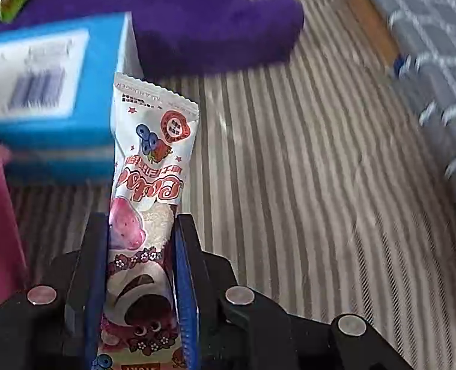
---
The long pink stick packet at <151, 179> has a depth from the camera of 11.5 centimeters.
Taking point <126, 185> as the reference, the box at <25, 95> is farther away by 5.2 centimeters.
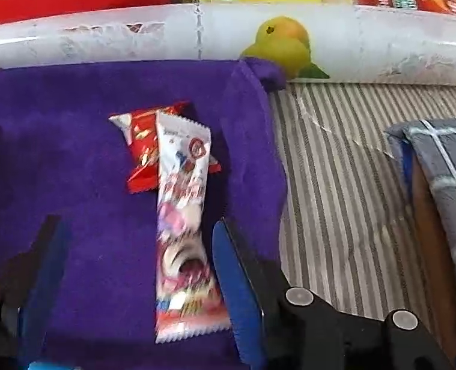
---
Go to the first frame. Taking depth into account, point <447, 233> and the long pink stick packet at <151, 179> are 17.7 centimeters apart.
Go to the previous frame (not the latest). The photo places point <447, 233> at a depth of 19.1 centimeters.
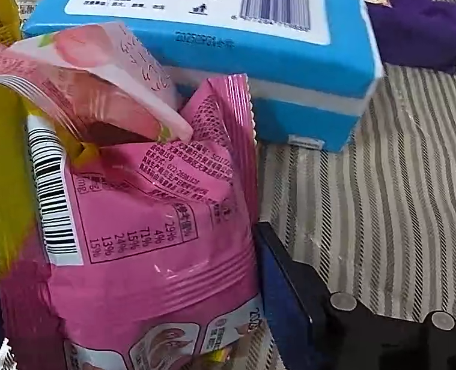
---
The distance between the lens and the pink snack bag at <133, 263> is 8.6 centimeters.
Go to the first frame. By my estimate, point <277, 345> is 7.0 centimeters from the camera.
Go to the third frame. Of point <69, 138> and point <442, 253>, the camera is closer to point <69, 138>.
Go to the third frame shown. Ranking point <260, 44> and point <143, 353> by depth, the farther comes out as point <260, 44>.
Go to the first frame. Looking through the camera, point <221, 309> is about 8.3 centimeters away.
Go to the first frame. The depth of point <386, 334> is 16.6 centimeters.
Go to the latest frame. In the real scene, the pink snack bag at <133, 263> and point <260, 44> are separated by 9.4 centimeters, point to point.
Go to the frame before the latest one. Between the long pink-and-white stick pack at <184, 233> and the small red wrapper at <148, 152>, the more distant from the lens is the small red wrapper.
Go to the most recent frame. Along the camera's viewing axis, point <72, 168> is 8.6 centimeters out.
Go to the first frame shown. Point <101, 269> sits 9.5 centimeters from the camera.
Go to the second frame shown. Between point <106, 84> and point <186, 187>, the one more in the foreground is point <186, 187>.
